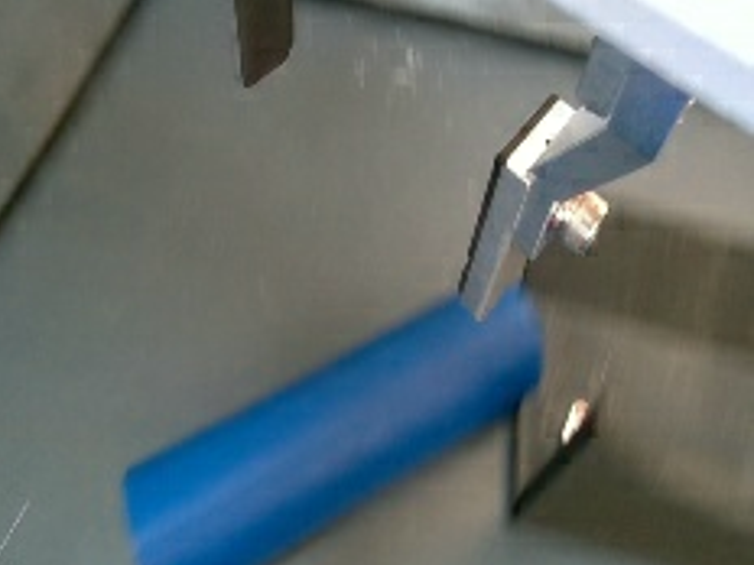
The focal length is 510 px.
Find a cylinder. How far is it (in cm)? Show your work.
Position in the image: (212, 508)
Opposite edges: (135, 552), (542, 335)
Size in the image = √((542 − 135)² + (552 − 335)²) = 461 px
Actual size ≈ 15.0 cm
Distance = focal length × actual size ÷ size in the image = 510 × 15.0 ÷ 461 = 16.6 cm
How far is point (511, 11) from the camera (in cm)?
31.4
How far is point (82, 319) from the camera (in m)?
0.23
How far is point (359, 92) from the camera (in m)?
0.30
